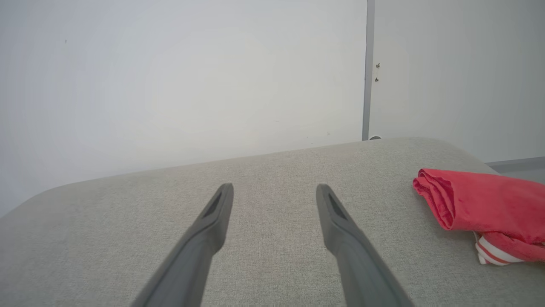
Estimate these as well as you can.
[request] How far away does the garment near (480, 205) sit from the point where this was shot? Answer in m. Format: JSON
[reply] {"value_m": 0.205}
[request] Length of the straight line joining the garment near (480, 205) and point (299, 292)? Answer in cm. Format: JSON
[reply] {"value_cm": 20.7}
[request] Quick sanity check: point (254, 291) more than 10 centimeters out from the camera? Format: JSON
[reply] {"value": true}
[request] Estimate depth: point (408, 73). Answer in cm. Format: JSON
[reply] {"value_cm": 57.7}
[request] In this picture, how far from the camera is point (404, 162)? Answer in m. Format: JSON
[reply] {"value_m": 0.358}
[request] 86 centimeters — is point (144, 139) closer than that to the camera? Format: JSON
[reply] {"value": true}
